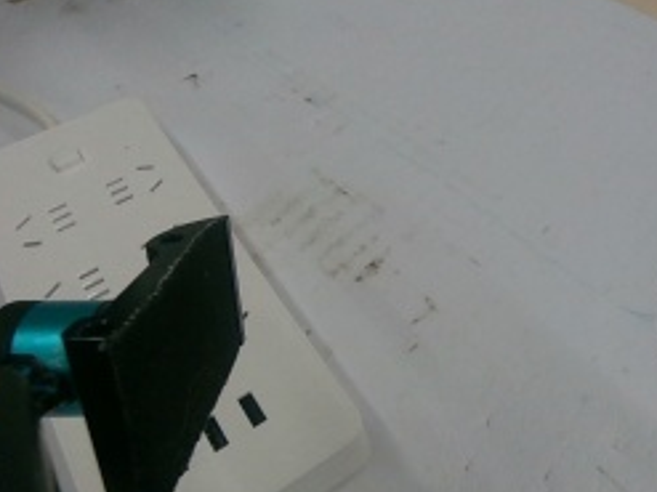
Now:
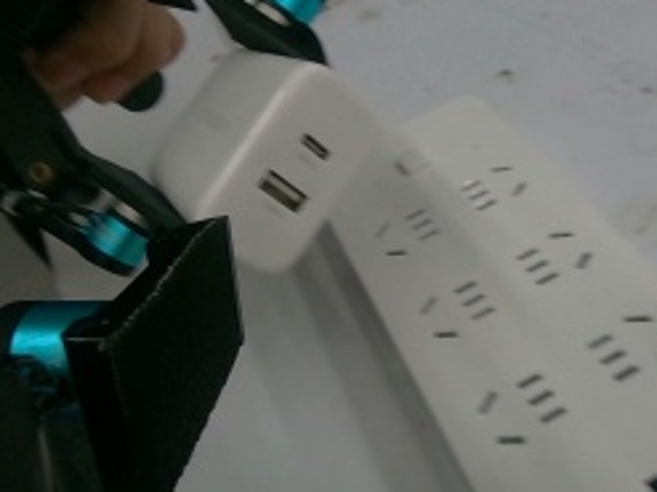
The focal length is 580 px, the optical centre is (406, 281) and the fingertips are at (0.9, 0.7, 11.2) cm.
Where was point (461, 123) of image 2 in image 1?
[118, 124]
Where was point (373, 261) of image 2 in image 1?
[9, 252]
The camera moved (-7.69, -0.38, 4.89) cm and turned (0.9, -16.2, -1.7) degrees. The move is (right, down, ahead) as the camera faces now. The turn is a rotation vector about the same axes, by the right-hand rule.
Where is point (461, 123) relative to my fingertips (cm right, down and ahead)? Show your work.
In image 1: (118, 124)
Lens distortion: small
Without the rotation = (118, 124) rotated by (-0.9, 16.2, 1.7) degrees = (306, 142)
Parallax in x = 306 - 461 = -155 px
Pixels from centre = 306 - 406 = -100 px
Depth = (focal length * move right - pixels from centre * move ahead) / parallax = (580 * (-7.69) - (-100) * 4.89) / (-155) = (-4460.2 - (-489)) / (-155) = -3971.2 / (-155) = 25.6 cm
Right of the camera = (x - centre x) * depth / focal length = (461 - 406) * 25.6 / 580 = 2.4 cm
Down from the camera = (y - centre y) * depth / focal length = (123 - 281) * 25.6 / 580 = -7.0 cm
From the fingertips = (right, down, depth) - fingertips = (2.4, -7.0, 25.6) - (0.9, 0.7, 11.2) = (1.5, -7.7, 14.4) cm
Between the fingers? no
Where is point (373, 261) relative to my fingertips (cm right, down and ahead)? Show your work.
In image 1: (9, 252)
Lens distortion: small
Without the rotation = (9, 252) rotated by (-0.9, 16.2, 1.7) degrees = (216, 256)
Parallax in x = 216 - 373 = -157 px
Pixels from centre = 216 - 406 = -190 px
Depth = (focal length * move right - pixels from centre * move ahead) / parallax = (580 * (-7.69) - (-190) * 4.89) / (-157) = (-4460.2 - (-929.1)) / (-157) = -3531.1 / (-157) = 22.5 cm
Right of the camera = (x - centre x) * depth / focal length = (373 - 406) * 22.5 / 580 = -1.3 cm
Down from the camera = (y - centre y) * depth / focal length = (261 - 281) * 22.5 / 580 = -0.8 cm
From the fingertips = (right, down, depth) - fingertips = (-1.3, -0.8, 22.5) - (0.9, 0.7, 11.2) = (-2.2, -1.5, 11.3) cm
Between the fingers? no
